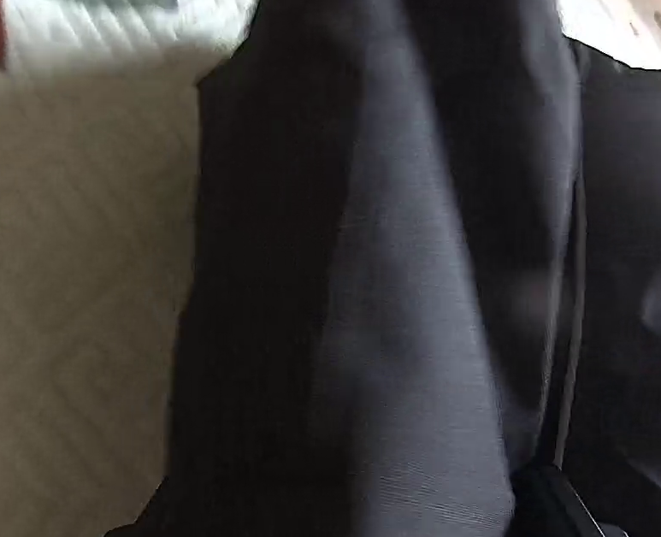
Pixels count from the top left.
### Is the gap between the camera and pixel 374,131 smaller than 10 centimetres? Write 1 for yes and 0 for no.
1

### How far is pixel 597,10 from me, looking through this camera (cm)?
40.5 centimetres

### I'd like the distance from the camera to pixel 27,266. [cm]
8.9 centimetres

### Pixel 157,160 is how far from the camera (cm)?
11.2 centimetres

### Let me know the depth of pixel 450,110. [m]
0.092 metres

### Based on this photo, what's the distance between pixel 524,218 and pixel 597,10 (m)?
0.446 metres

